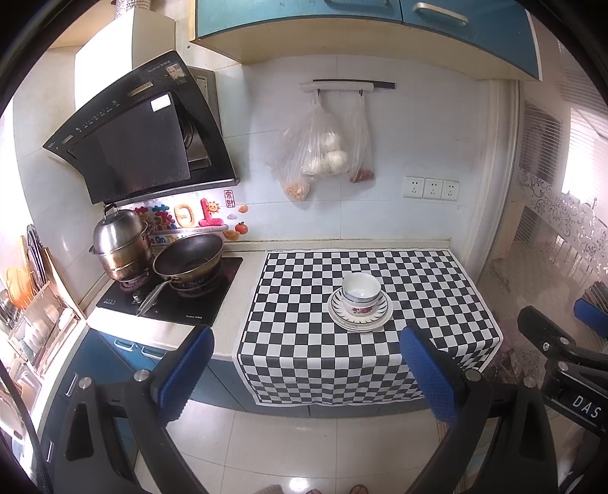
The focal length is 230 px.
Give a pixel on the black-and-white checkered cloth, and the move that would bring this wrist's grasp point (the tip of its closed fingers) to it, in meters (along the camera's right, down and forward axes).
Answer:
[437, 289], offset (0.498, 0.085, 0.643)

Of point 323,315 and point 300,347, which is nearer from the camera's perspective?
point 300,347

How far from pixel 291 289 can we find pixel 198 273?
338mm

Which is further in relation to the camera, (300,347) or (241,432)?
(241,432)

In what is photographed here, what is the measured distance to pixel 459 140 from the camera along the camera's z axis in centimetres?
69.8

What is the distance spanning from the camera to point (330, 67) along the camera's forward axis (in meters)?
0.606

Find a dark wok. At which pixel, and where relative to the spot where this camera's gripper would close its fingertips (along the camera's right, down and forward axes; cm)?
(189, 255), offset (-49.2, -4.5, 77.7)

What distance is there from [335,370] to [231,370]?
0.338 metres

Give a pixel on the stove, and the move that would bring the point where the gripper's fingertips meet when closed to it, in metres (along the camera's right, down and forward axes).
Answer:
[213, 304], offset (-0.334, 0.137, 0.664)

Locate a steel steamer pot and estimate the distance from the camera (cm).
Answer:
[120,243], 74.4 cm

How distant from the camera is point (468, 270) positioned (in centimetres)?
87.4

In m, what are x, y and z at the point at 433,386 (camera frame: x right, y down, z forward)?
(0.054, 0.054, 0.076)

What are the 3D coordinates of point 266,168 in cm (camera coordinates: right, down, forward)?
(-14.9, -34.6, 85.9)

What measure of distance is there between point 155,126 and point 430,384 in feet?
2.753

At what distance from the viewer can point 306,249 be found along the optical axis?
1049 mm

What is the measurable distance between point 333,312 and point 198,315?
46.9 centimetres

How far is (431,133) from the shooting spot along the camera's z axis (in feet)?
2.313

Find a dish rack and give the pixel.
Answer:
(30, 304)

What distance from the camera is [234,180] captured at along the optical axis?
0.799m

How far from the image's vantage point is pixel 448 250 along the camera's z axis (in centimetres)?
96.5

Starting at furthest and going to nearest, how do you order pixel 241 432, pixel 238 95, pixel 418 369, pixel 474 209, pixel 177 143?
pixel 241 432
pixel 474 209
pixel 238 95
pixel 177 143
pixel 418 369

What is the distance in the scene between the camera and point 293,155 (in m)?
0.766
